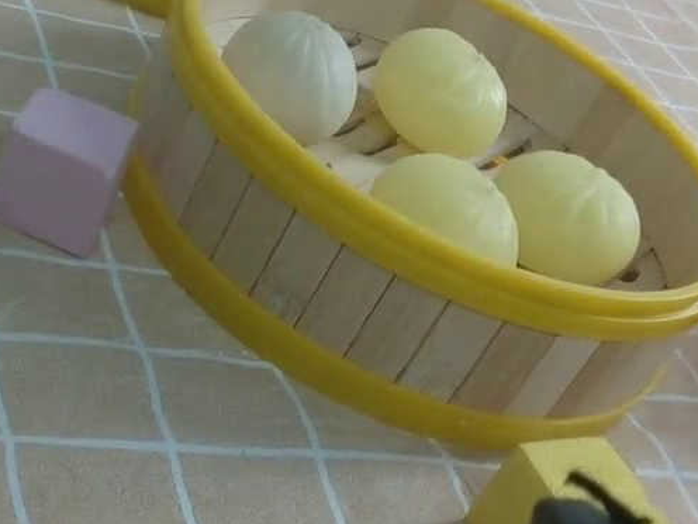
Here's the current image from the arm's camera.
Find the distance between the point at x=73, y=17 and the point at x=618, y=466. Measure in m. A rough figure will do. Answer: 0.29 m
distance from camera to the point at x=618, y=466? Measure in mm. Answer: 385 mm
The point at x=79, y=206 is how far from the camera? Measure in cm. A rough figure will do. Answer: 39 cm
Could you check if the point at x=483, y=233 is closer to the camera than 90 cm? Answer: yes
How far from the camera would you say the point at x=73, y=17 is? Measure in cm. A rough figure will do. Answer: 52 cm
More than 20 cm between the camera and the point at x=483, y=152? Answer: yes
